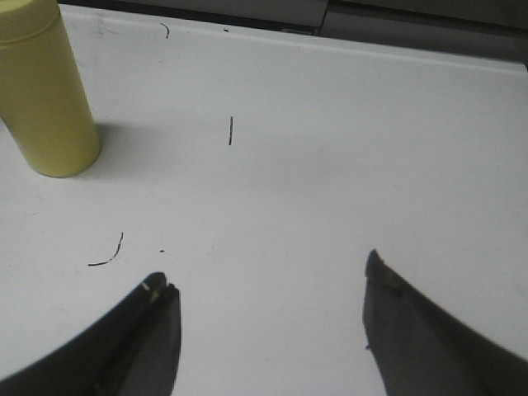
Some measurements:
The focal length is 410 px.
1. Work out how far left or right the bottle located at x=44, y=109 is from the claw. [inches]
Left 6.3 in
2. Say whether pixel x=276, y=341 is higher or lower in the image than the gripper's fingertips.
Lower
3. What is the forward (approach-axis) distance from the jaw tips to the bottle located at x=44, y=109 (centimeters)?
19.6 cm
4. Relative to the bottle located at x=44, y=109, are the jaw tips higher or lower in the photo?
Lower
